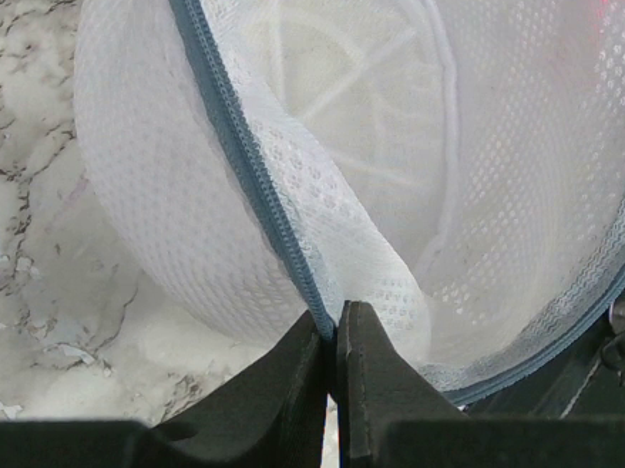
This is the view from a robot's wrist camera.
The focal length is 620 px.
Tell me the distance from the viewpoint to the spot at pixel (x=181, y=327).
Approx. 22.0 cm.
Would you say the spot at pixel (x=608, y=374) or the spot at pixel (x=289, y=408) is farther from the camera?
The spot at pixel (x=608, y=374).
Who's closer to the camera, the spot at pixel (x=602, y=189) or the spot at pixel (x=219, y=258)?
The spot at pixel (x=219, y=258).
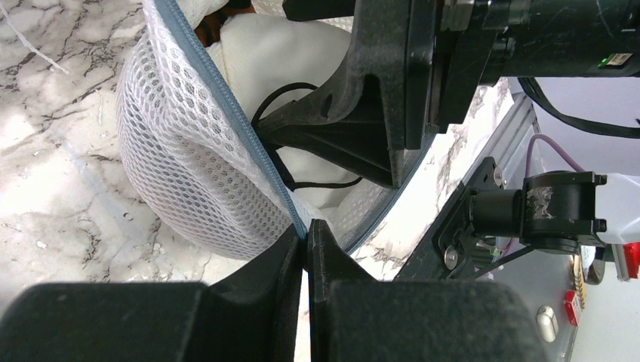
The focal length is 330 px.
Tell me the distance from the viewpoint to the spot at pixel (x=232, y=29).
Approx. 18.6 cm.
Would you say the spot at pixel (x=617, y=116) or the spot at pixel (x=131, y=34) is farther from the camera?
The spot at pixel (x=617, y=116).
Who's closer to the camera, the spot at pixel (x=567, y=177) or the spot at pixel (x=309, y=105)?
The spot at pixel (x=309, y=105).
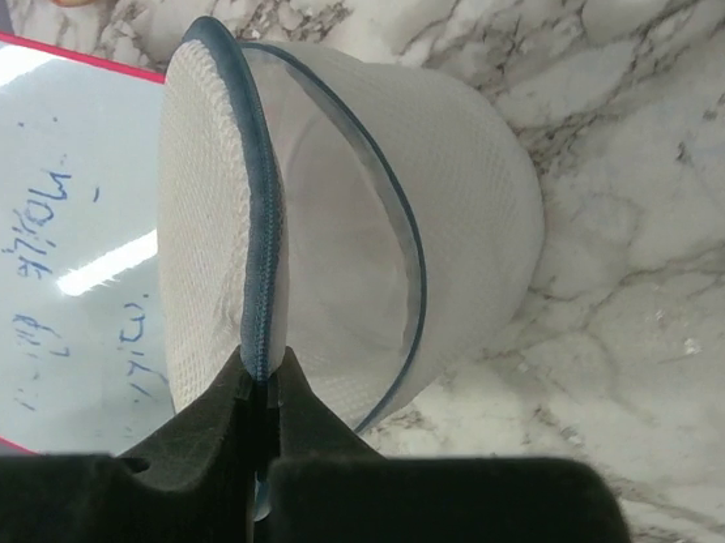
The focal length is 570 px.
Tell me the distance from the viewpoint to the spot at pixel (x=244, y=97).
Approx. 13.7 cm.
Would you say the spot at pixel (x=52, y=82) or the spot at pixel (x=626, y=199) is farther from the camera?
The spot at pixel (x=52, y=82).
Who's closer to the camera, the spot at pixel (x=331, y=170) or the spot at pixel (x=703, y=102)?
The spot at pixel (x=331, y=170).
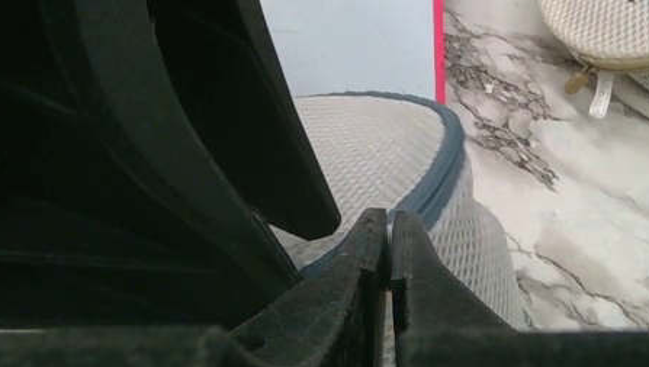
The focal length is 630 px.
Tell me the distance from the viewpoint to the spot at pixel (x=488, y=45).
Approx. 44.1 cm.
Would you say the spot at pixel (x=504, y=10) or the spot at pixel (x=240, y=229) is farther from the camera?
The spot at pixel (x=504, y=10).
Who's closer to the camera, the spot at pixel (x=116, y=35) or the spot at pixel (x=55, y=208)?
The spot at pixel (x=116, y=35).
